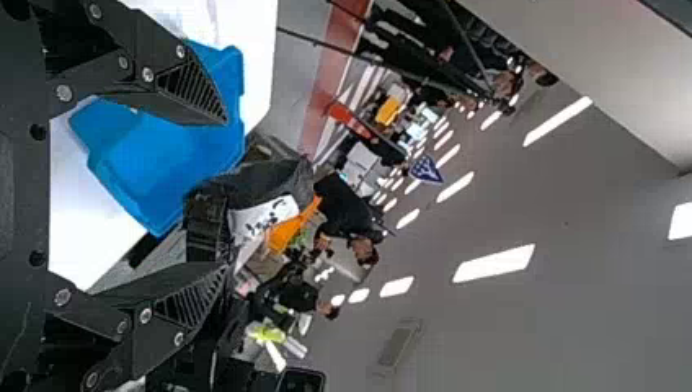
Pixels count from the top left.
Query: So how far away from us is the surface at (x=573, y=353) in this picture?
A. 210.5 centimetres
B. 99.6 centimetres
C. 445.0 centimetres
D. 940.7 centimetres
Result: A. 210.5 centimetres
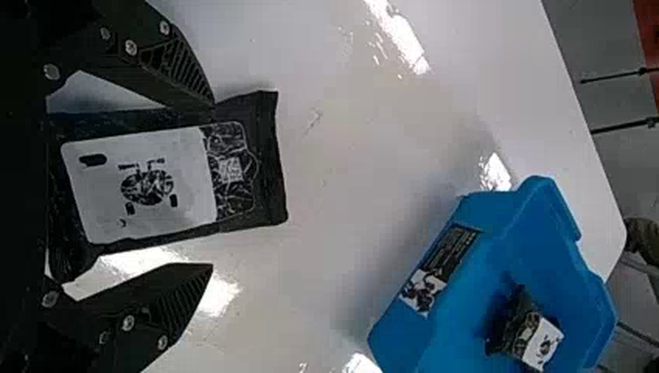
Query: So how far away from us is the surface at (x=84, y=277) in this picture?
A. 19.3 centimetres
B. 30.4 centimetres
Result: A. 19.3 centimetres
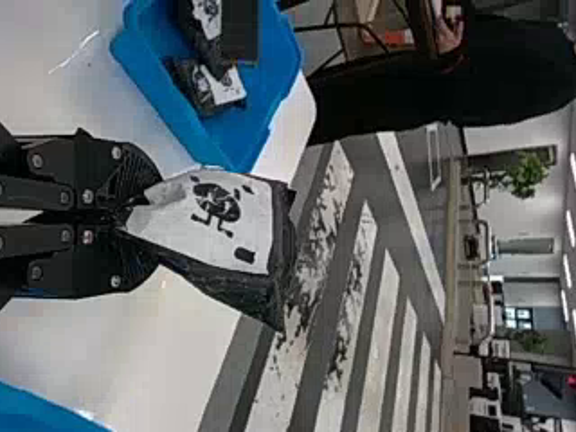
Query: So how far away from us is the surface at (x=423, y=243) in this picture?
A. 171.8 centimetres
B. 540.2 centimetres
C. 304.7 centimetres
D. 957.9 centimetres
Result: B. 540.2 centimetres
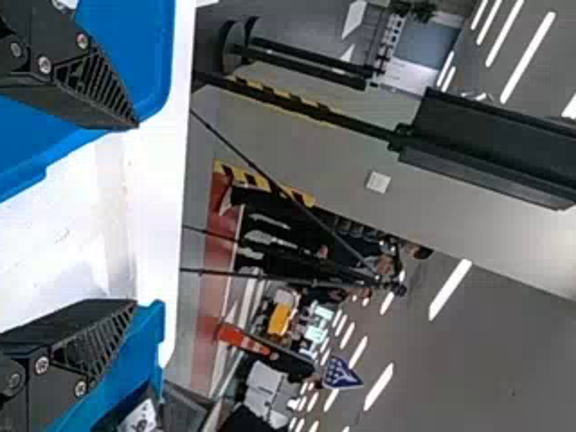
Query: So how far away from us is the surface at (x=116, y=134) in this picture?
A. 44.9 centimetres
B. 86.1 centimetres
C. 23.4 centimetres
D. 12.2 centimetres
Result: A. 44.9 centimetres
